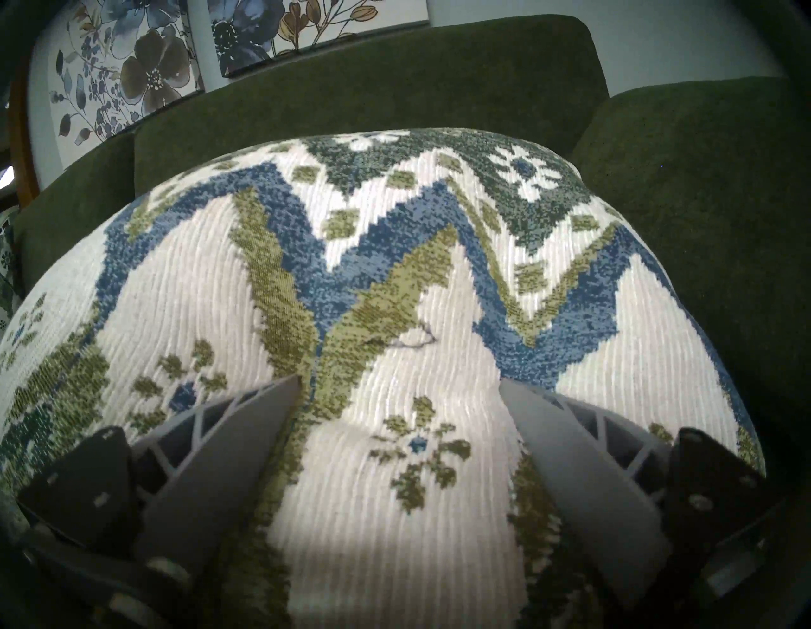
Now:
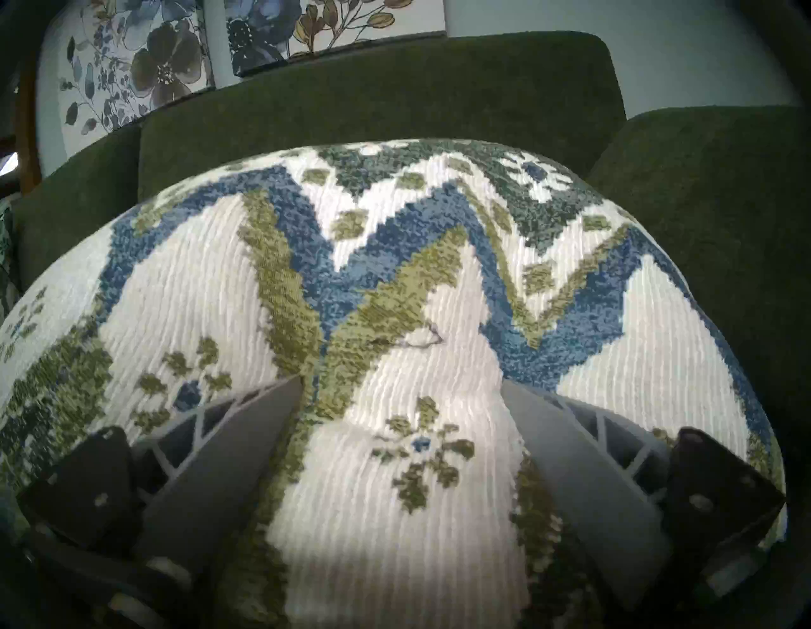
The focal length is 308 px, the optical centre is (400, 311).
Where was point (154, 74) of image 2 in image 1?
[143, 81]
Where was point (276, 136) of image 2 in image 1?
[265, 135]
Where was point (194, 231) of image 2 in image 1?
[186, 235]
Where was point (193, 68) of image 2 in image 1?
[181, 72]
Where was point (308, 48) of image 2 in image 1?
[293, 46]
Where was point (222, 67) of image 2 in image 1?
[210, 69]
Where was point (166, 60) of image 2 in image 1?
[154, 66]
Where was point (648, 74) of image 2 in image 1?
[634, 52]
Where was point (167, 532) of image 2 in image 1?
on the gripper
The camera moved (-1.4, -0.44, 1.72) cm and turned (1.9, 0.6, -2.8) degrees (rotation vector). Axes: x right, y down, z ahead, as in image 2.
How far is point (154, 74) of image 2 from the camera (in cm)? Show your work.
Same point in image 1: (143, 81)
Lens distortion: too large to triangulate
Depth: about 77.1 cm
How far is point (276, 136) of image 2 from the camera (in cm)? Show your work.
Same point in image 1: (265, 135)
Lens distortion: too large to triangulate
Depth: about 50.7 cm
